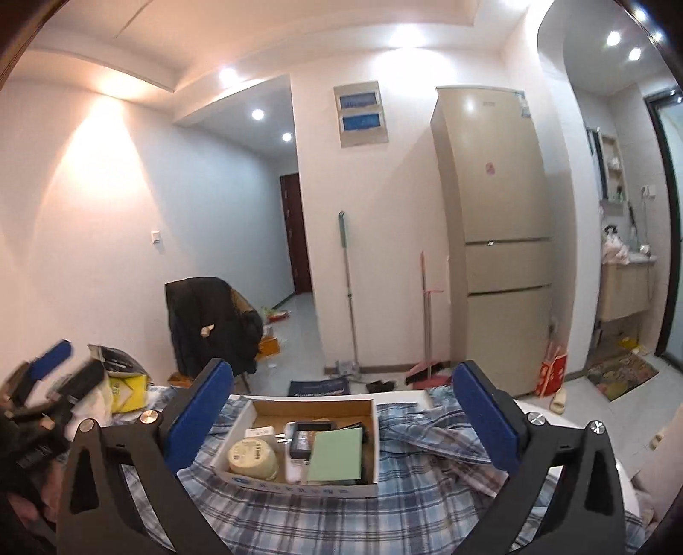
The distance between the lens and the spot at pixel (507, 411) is 68 mm.
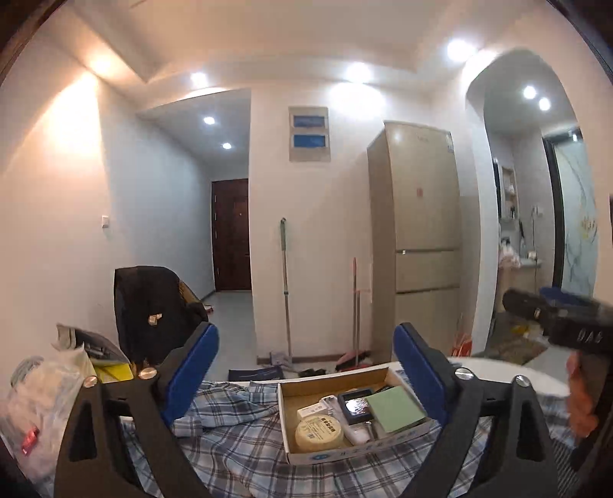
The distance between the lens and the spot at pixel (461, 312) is 1620 mm.
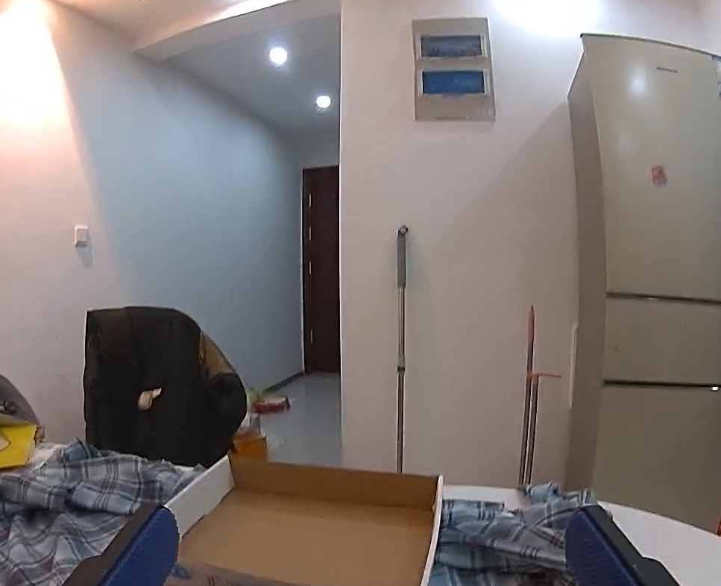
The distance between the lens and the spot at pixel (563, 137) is 1622 mm.
